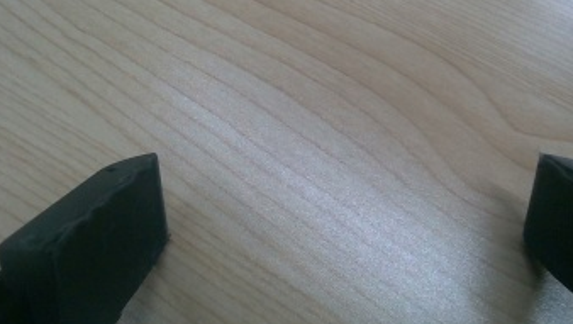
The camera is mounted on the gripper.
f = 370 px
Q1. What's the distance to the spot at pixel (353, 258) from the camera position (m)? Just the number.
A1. 0.094

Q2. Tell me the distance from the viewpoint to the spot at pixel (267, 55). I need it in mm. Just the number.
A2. 122

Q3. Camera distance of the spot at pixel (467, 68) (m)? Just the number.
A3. 0.115

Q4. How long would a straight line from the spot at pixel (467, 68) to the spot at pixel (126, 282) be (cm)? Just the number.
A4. 11.2

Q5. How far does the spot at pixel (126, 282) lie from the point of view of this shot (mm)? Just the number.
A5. 74

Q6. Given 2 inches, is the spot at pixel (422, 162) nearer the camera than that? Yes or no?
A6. No.

